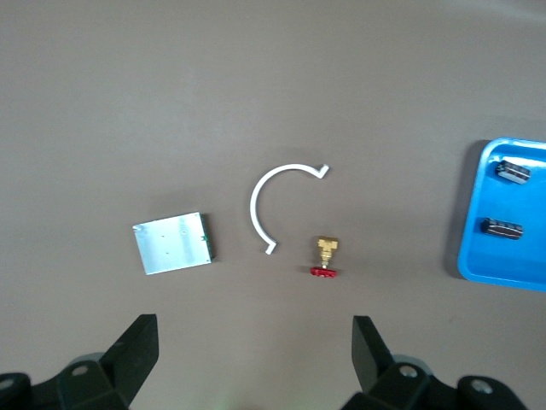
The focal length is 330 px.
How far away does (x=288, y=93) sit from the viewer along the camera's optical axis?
0.607 meters

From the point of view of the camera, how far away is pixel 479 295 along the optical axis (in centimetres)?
64.2

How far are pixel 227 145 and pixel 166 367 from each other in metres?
0.481

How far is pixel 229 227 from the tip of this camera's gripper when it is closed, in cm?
49.1

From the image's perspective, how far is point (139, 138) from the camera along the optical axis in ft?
2.073

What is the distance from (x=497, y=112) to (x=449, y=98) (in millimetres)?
92

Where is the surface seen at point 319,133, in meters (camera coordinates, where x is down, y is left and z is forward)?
(-0.139, -0.081, 0.615)

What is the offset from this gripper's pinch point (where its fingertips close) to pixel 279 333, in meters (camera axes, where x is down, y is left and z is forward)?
(0.192, -0.018, 0.508)

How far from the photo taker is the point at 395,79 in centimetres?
59.5

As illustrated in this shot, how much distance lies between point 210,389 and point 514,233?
0.673m

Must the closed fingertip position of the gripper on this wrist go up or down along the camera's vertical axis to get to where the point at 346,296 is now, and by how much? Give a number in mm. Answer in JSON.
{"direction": "down", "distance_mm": 112}

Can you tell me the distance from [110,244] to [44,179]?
18.1cm

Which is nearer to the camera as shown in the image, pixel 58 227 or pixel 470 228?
pixel 470 228

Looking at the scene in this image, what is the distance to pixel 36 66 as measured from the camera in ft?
2.041

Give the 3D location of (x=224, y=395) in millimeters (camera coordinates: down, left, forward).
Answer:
(396, 108, 698)

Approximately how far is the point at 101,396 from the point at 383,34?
660mm

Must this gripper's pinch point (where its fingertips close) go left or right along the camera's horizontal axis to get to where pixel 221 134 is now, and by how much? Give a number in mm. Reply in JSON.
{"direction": "left", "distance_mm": 92}

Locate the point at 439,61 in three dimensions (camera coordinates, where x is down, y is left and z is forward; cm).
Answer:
(-26.3, -29.4, 58.7)

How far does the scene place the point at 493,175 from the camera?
608 millimetres

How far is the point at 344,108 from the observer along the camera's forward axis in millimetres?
606

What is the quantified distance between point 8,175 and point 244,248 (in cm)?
49.3

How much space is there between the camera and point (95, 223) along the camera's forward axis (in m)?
0.659

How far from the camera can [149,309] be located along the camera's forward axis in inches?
26.73
